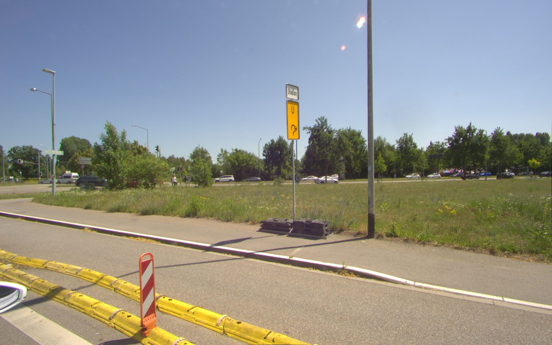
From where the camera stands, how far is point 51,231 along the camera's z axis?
8.28 meters

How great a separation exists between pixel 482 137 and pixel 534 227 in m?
57.5

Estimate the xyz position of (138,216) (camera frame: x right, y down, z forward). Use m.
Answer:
(-5.05, 1.35, 10.34)

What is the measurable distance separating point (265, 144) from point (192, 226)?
207ft

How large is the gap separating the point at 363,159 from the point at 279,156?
23.4 m

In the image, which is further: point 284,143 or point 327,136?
point 284,143

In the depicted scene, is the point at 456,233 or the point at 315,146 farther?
the point at 315,146

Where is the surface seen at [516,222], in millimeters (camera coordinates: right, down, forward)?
(5859, 1058, 6895)

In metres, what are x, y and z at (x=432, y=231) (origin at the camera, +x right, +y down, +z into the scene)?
(3.74, 1.23, 6.77)

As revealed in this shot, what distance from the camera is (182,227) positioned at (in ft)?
26.5

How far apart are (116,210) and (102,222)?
2.86 metres

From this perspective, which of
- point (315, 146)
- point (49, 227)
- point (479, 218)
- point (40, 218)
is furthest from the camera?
point (315, 146)

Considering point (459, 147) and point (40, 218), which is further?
point (459, 147)

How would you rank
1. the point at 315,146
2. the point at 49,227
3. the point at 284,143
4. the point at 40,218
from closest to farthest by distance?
1. the point at 49,227
2. the point at 40,218
3. the point at 315,146
4. the point at 284,143

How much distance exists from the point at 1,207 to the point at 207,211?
40.1 feet

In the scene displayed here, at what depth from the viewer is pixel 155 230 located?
778cm

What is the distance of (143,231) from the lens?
769 cm

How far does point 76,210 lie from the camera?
12616mm

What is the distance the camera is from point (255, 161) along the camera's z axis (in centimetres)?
7519

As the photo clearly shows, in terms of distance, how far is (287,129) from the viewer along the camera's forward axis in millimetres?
6612

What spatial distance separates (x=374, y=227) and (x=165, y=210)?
26.2ft

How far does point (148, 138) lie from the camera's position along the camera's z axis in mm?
50793

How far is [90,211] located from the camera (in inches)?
469
